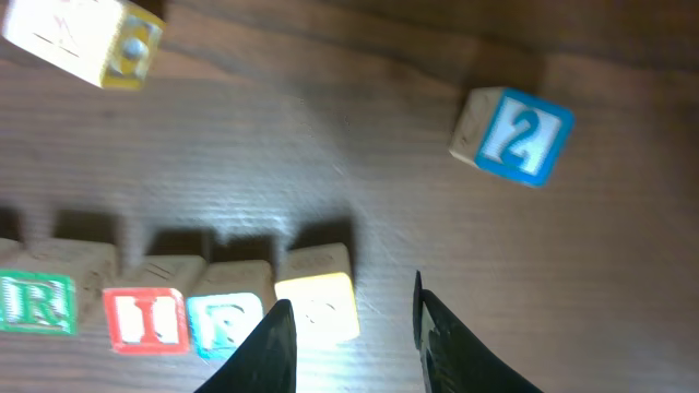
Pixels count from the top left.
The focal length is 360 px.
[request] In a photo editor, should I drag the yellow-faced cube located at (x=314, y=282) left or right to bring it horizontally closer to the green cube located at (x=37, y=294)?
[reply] left
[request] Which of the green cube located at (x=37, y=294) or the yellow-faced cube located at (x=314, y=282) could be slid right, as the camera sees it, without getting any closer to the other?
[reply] the yellow-faced cube
